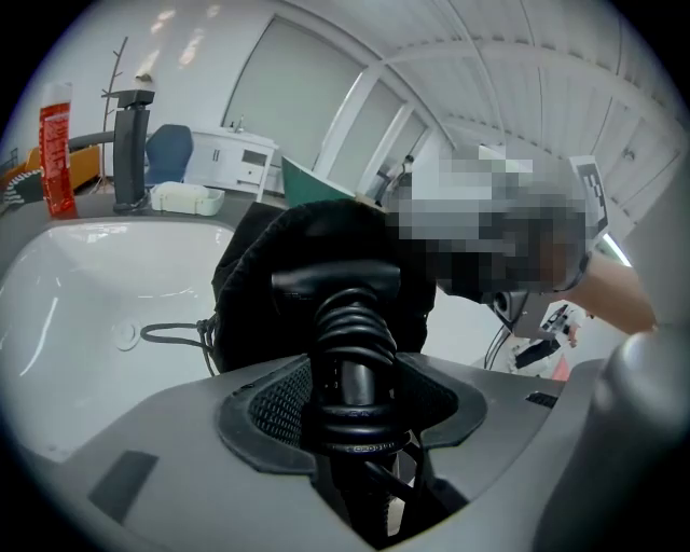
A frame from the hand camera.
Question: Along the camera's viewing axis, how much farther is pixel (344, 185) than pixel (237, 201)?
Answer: 2748mm.

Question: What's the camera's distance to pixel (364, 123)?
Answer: 2279mm.

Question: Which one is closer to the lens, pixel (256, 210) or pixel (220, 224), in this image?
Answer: Pixel (220, 224).

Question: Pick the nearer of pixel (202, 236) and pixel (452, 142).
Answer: Pixel (202, 236).

